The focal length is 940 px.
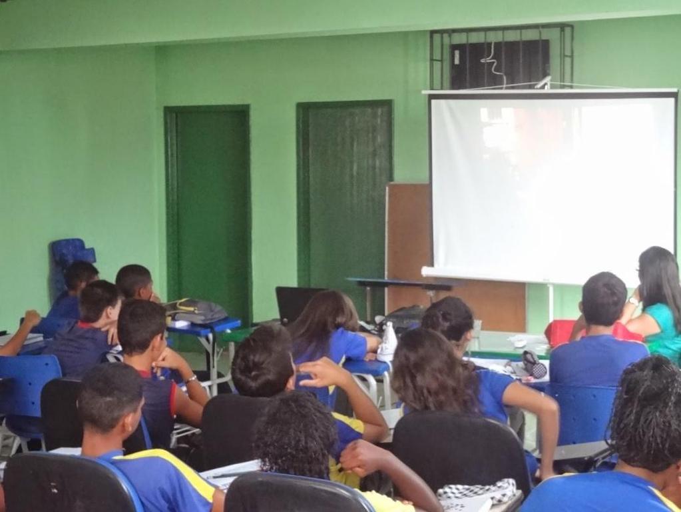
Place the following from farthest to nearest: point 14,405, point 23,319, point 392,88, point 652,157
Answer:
point 392,88, point 652,157, point 23,319, point 14,405

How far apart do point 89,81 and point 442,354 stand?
5.18m

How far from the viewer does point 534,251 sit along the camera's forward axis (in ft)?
21.3

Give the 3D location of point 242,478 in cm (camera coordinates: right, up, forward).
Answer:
(-22, -50, 210)

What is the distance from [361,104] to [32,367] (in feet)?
12.8

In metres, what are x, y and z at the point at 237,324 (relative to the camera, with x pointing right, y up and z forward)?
(-0.61, -0.40, 5.55)

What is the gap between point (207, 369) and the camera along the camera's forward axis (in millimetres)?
6652

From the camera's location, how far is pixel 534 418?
5812mm

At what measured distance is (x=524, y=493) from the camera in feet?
8.87

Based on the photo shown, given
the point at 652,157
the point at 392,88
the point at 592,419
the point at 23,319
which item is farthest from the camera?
the point at 392,88

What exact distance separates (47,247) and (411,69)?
3.03 meters

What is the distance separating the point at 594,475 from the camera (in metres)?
1.84

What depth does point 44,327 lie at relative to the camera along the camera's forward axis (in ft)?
17.0

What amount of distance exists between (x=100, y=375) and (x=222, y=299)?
5416 mm

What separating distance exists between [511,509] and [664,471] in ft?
2.64

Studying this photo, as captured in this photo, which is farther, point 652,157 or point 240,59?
point 240,59

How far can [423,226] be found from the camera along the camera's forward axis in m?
6.99

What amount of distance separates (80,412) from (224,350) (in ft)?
17.5

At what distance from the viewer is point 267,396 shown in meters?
2.93

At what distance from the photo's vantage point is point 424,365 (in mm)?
2900

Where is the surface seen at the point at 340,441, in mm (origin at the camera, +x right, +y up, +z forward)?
(0, -571, 2879)

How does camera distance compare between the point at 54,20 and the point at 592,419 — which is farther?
the point at 54,20

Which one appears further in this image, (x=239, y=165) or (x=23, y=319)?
(x=239, y=165)
